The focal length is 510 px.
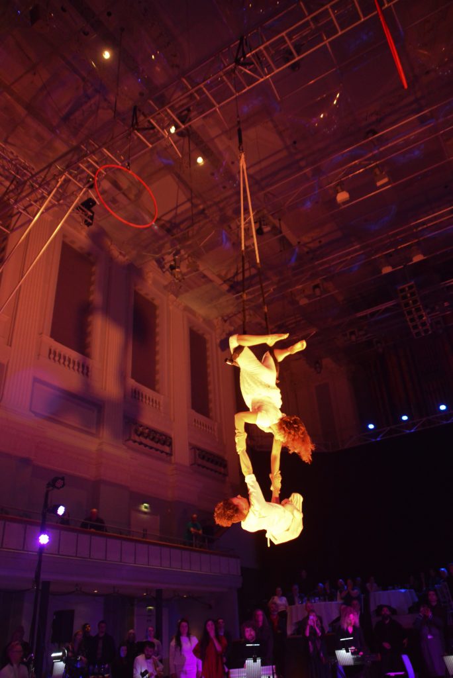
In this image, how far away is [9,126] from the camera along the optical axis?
1034cm

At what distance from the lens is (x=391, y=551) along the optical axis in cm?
1315

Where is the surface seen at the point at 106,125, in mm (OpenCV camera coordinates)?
(-2361, -4196, 9922)

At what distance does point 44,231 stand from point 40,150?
1717 mm

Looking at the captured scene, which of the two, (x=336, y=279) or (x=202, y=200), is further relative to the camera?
(x=336, y=279)

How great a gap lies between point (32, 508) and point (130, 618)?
3.50m

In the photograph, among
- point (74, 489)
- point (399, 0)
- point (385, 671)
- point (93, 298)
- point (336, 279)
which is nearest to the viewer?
point (385, 671)

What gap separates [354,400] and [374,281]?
431cm

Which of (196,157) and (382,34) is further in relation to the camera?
(196,157)

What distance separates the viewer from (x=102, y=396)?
11.2 m

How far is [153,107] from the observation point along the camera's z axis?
10.1 meters

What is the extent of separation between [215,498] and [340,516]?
139 inches

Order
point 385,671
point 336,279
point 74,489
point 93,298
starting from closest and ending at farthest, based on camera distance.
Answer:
point 385,671 → point 74,489 → point 93,298 → point 336,279

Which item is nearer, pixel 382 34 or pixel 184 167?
pixel 382 34

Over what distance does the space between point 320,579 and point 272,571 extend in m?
1.32

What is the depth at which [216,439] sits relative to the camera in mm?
14375

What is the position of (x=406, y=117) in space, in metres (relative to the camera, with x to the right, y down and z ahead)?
(3.71, -4.56, 10.39)

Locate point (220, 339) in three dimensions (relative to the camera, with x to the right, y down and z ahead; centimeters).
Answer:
(-18, 1, 1630)

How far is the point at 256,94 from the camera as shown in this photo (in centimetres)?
995

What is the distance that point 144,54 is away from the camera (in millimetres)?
9188

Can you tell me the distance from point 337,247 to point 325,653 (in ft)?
33.0

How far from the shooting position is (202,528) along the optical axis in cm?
1256

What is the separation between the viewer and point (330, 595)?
434 inches
